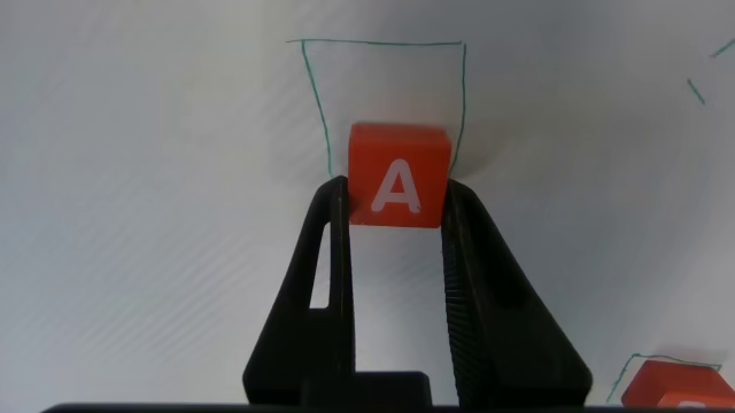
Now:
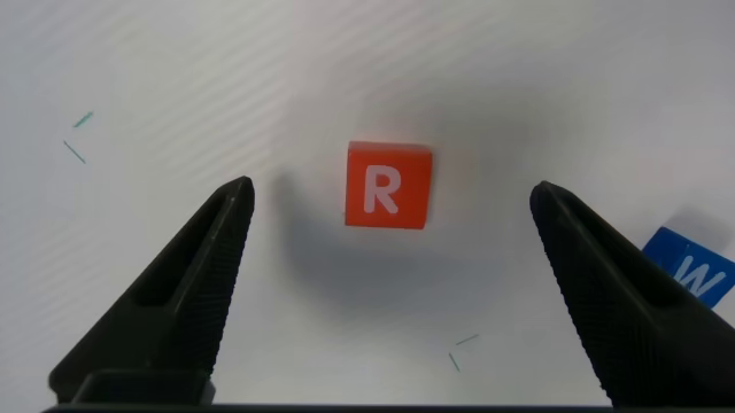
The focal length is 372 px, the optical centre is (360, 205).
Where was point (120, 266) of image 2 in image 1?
[693, 227]
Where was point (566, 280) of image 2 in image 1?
on the gripper
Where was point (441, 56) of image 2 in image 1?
out of view
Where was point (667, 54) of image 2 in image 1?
out of view
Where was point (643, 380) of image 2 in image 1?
on the gripper
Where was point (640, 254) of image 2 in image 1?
on the gripper
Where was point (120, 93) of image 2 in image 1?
out of view
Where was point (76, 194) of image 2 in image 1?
[677, 148]
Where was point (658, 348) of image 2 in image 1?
on the gripper
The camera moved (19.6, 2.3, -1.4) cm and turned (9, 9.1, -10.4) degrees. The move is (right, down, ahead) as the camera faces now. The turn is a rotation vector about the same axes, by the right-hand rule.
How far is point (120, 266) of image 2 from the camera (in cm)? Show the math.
Same point in image 1: (693, 227)
Lens distortion: small
Without the rotation = (693, 227) rotated by (-9, -9.1, 10.4) degrees = (594, 331)
Disparity in x = 594 - 120 = 474 px
Pixels from centre = 594 - 360 = 234 px
Depth = (focal length * move right - pixels from centre * move ahead) / disparity = (372 * 19.6 - 234 * (-1.4)) / 474 = (7291.2 - (-327.6)) / 474 = 7618.8 / 474 = 16.1 cm
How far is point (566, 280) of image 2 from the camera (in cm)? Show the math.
Same point in image 1: it moves with the camera, so can't triangulate
Estimated depth: about 10.3 cm
